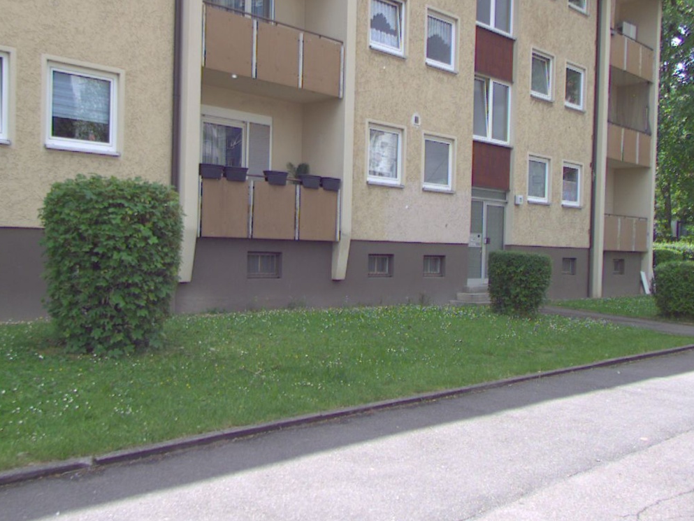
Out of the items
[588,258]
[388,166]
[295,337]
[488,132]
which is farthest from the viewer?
[588,258]

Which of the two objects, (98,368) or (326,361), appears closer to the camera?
(98,368)

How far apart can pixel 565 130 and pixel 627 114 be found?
6055 mm

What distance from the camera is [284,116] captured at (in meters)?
14.3

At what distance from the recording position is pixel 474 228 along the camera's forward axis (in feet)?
59.1

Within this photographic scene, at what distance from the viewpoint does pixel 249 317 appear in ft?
33.7

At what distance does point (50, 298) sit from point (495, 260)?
9.04m

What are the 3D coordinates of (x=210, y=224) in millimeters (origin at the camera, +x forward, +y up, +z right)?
(11614, 592, -2324)

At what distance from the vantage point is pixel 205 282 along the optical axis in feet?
38.6

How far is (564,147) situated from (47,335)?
55.0ft

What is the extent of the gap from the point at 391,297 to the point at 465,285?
275cm

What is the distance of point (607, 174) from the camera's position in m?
25.1

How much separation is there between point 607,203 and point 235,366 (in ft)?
68.4

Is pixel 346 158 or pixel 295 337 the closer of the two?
pixel 295 337

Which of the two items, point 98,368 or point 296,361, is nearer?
point 98,368

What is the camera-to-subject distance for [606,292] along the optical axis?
2255 centimetres

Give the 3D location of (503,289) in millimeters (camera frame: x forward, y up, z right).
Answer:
(13967, -543, 2975)

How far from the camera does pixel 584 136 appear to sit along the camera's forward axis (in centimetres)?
2150

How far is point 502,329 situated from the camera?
37.5ft

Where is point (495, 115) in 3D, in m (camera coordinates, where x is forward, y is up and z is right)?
(19.51, 3.79, 3.95)

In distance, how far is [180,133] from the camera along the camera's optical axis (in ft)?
36.9

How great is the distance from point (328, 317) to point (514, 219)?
951cm

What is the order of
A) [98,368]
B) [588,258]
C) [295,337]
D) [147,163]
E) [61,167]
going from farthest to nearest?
[588,258] → [147,163] → [61,167] → [295,337] → [98,368]
